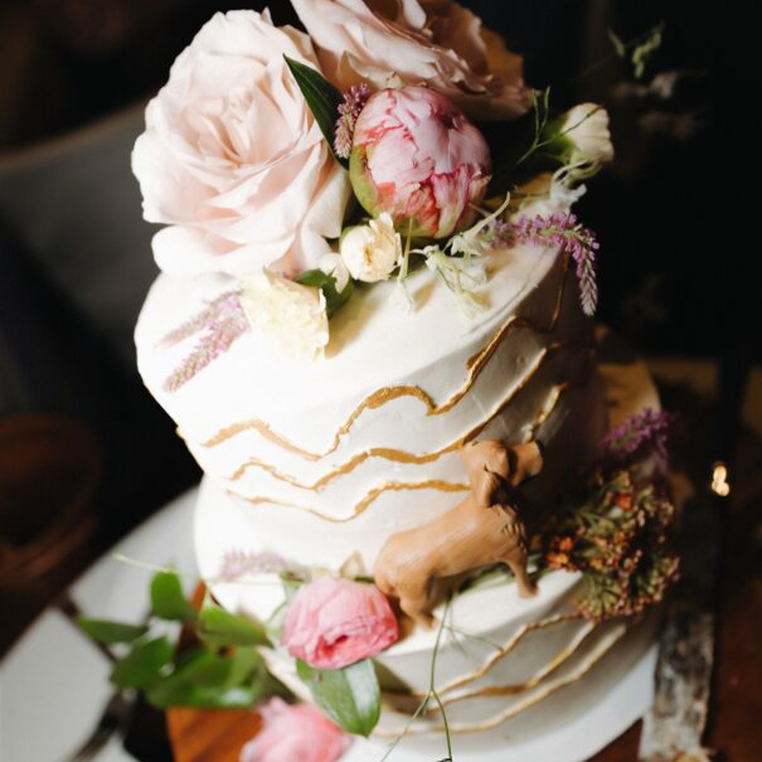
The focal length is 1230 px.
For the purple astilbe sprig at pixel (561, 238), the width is 1.2 centimetres.
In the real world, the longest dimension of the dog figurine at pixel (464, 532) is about 7.9 centimetres.
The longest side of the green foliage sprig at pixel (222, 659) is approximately 15.4 centimetres.
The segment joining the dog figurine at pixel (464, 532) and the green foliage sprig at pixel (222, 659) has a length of 20.0 centimetres.
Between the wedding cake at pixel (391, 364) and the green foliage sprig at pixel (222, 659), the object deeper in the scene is the green foliage sprig.
